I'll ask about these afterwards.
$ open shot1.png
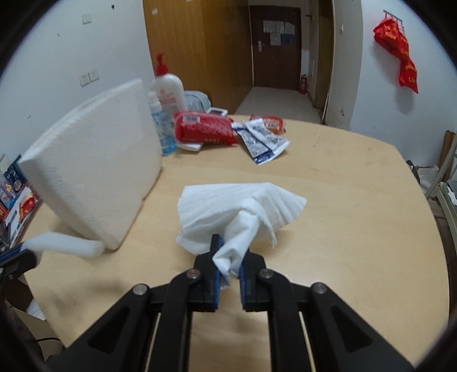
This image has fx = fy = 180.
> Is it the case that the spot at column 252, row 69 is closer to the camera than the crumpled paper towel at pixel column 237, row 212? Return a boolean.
False
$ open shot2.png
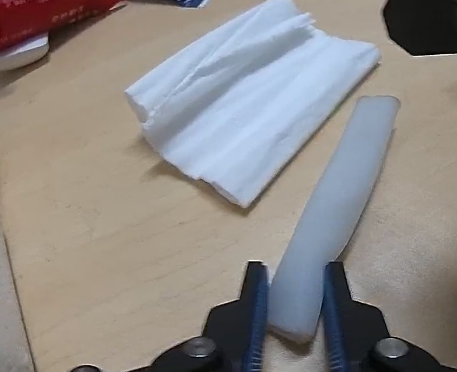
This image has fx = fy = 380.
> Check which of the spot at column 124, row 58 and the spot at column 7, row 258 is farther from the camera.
spot at column 124, row 58
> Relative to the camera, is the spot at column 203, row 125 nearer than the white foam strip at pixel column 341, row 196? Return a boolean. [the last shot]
False
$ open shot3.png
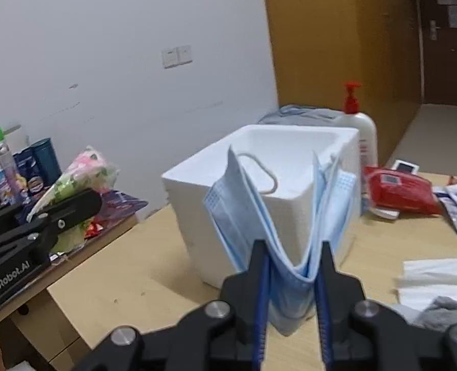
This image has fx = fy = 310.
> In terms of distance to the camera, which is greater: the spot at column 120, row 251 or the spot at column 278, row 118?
spot at column 278, row 118
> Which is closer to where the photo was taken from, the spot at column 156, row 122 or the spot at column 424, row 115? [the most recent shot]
spot at column 156, row 122
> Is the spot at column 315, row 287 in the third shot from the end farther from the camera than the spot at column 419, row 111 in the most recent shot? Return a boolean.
False
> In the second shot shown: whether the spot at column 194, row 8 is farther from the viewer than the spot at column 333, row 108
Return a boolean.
True
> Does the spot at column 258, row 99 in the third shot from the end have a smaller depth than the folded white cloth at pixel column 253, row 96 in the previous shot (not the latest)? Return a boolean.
False
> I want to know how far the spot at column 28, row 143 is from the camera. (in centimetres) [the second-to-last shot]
19.3
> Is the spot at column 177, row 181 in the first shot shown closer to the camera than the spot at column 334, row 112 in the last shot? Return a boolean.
True
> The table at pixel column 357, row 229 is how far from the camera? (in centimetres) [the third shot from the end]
18.2
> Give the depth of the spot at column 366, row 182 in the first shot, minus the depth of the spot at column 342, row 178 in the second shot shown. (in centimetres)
9.7
